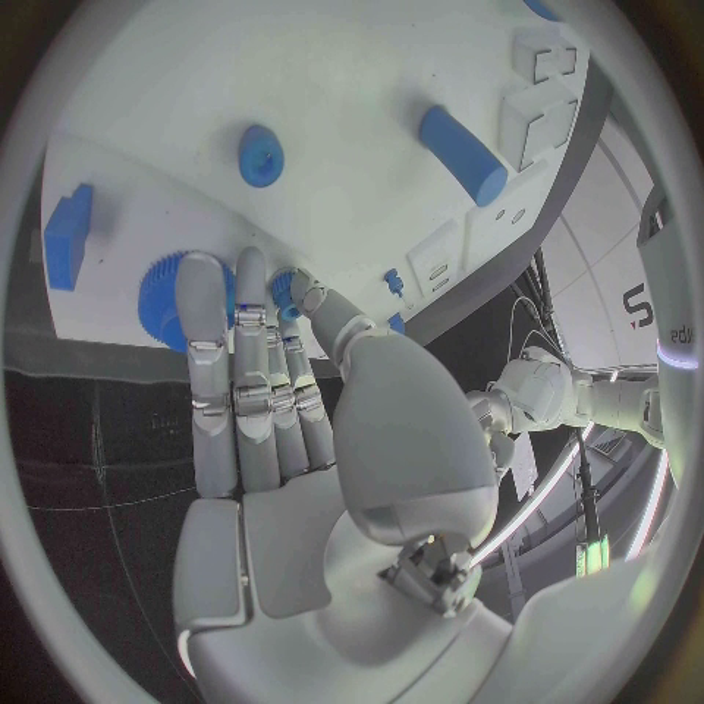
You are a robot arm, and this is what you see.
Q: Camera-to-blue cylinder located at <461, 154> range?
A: 5.2 centimeters
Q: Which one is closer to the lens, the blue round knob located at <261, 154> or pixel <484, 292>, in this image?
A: the blue round knob located at <261, 154>
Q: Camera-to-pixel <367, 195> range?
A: 8.6 centimeters
